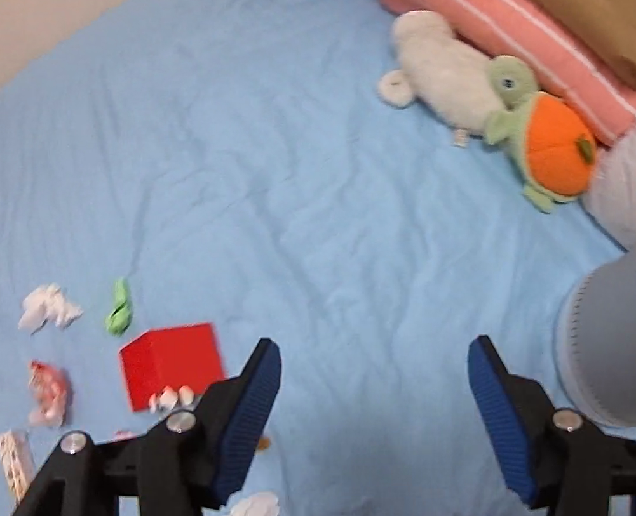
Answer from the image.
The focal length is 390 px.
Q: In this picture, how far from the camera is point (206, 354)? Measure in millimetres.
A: approx. 456 mm
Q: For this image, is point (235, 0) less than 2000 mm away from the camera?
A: yes
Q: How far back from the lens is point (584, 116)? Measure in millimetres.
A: approx. 470 mm
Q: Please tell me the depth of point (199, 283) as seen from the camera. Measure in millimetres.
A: approx. 502 mm
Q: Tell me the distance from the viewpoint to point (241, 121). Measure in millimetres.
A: approx. 614 mm
